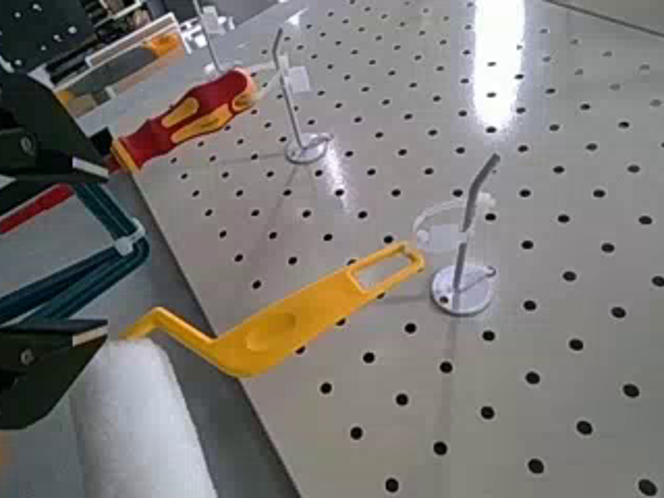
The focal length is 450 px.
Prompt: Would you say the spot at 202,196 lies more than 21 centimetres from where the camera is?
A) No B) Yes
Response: B

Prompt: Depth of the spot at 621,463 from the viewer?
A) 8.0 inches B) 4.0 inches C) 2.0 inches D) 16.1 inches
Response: A

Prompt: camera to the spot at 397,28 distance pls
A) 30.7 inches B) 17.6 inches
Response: B

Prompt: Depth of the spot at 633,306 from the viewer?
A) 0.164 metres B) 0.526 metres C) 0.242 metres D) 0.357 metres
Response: C

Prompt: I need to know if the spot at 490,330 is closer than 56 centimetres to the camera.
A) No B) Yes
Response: B

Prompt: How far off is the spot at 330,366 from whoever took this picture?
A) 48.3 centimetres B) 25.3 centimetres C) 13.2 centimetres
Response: B

